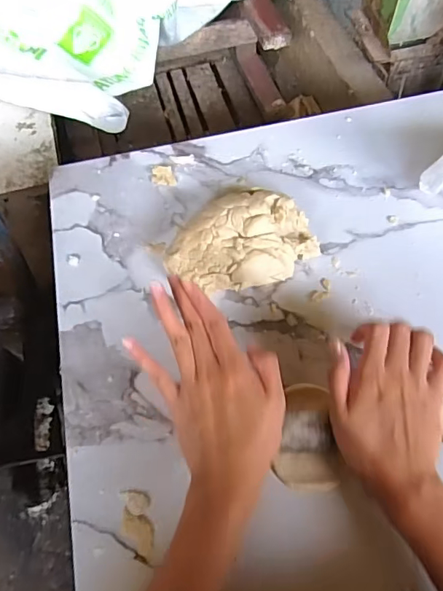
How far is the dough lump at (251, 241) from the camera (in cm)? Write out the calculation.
Edges: (164, 252), (320, 252)
Actual size ≈ 15.1 cm
Size in pixels = 320 − 164 = 156 px
Focal length ≈ 480 px
Distance = focal length × actual size ÷ size in pixels = 480 × 15.1 ÷ 156 = 46.5 cm
